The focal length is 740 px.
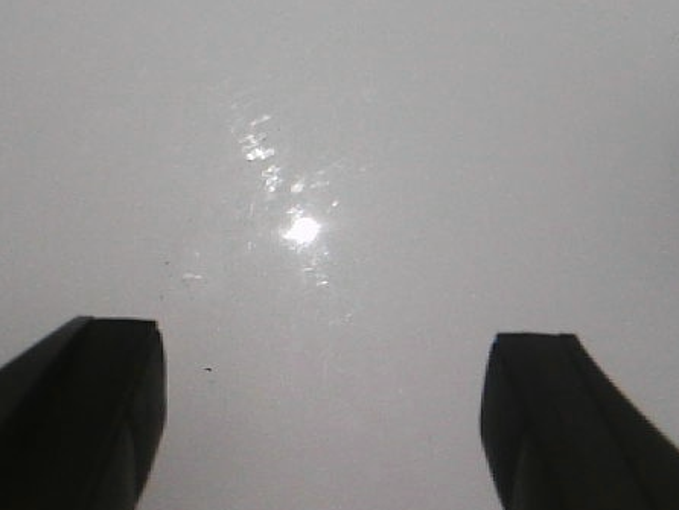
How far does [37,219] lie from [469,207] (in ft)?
0.84

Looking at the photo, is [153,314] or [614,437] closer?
[614,437]

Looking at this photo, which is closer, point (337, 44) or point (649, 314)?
point (649, 314)

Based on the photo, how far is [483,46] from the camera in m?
0.48

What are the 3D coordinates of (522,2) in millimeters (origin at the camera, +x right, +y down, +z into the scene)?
(123, -170, 495)

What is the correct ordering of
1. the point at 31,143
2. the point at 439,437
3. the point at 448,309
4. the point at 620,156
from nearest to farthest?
1. the point at 439,437
2. the point at 448,309
3. the point at 620,156
4. the point at 31,143

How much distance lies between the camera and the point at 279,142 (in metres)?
0.46

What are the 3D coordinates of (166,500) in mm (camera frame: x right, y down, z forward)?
(-82, 116, 365)

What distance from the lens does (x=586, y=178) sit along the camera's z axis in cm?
42.9

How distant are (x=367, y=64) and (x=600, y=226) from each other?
7.03 inches

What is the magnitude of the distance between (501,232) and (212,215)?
16.6cm

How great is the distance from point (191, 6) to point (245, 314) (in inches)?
9.55

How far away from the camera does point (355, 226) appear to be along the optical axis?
426 millimetres

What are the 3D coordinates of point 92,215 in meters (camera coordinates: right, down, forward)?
(-0.148, -0.024, 0.444)

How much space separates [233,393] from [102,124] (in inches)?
8.04

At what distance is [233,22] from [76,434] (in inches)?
18.16

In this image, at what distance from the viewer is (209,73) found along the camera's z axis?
48.8 cm

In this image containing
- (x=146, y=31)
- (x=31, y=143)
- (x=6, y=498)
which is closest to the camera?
(x=6, y=498)

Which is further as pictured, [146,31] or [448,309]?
[146,31]

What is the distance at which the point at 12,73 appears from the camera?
1.652 feet

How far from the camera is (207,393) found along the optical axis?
1.273ft

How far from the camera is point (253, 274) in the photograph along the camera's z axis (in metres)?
0.42

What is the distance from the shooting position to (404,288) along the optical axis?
1.331 ft
